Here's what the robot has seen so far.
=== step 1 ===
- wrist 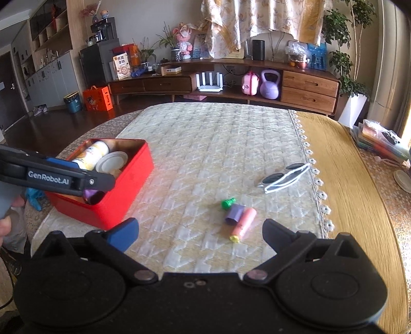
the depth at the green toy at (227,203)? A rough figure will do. 30 cm.
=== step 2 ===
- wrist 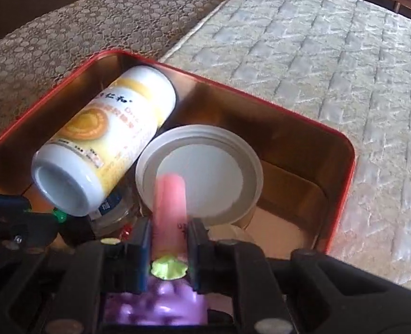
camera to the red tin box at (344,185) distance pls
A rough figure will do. 17 cm.
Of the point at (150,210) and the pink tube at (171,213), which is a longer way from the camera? The point at (150,210).
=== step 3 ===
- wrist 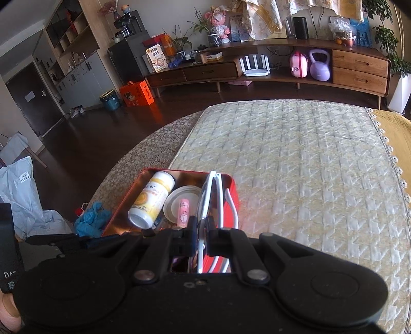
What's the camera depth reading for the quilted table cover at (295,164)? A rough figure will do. 34 cm.
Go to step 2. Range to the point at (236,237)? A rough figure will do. 16 cm.
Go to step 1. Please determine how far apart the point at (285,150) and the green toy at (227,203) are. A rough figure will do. 22 cm.
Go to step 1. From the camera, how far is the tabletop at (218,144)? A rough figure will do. 45 cm.
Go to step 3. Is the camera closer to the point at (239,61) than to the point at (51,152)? Yep.
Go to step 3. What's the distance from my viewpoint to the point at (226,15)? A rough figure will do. 133 cm.
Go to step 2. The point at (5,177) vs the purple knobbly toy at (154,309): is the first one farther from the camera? Yep.
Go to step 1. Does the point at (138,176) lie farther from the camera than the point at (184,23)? Nope.
